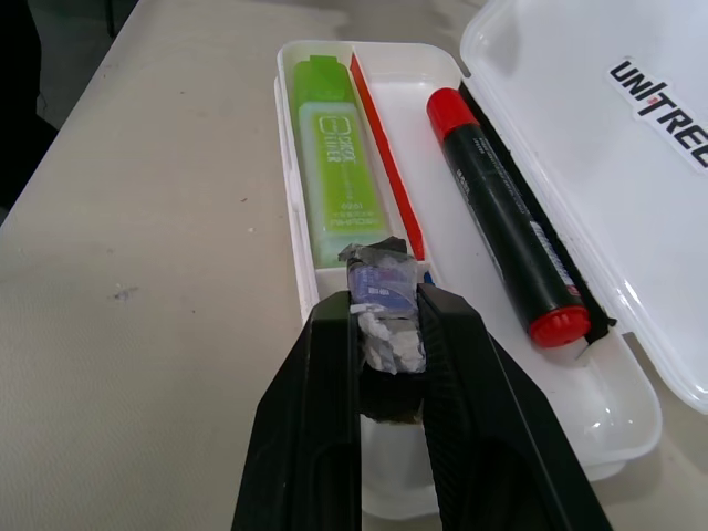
Prompt: depth check: the spot at x=29, y=379 vs the small crumpled bluish-white wad at x=382, y=292, which is farther
(A) the small crumpled bluish-white wad at x=382, y=292
(B) the spot at x=29, y=379
Response: (B)

Prompt: Quick one: depth of the spot at x=691, y=166?
(A) 12.7 cm
(B) 6.1 cm
Response: (A)

Prompt: What's the depth to the spot at x=154, y=89?
(A) 40.0 cm
(B) 20.3 cm
Response: (B)

